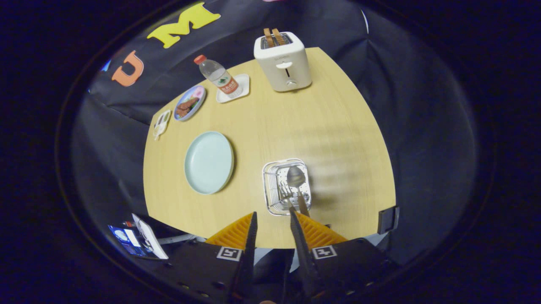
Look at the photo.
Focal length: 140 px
Input: distance from camera to the fork at (285, 194), in centimetres? Tell me briefly.
Output: Somewhere near 30.8 cm.
Input: What's the range from the camera to the round light-blue plate at (209, 162), in centimetres? Tell me briefly.
Output: Close to 39.2 cm.
Input: Work out how far the small white square coaster at (241, 90) is from the white toaster at (284, 63). (in centimetres) Tell me briefly.
Output: I get 22.5 cm.
Input: The spoon at (295, 176) is how far from the camera, in centimetres? Tell me briefly.
Output: Estimated at 29.9 cm.
Input: Which has the lower depth value, the small round dish at (190, 102) or the pale wooden tabletop at (295, 126)? Tell me briefly.
Output: The pale wooden tabletop is closer to the camera.
Input: Determine whether the small white square coaster at (241, 90) is positioned at a distance of less than 17 cm from the camera. Yes or no?
Output: No
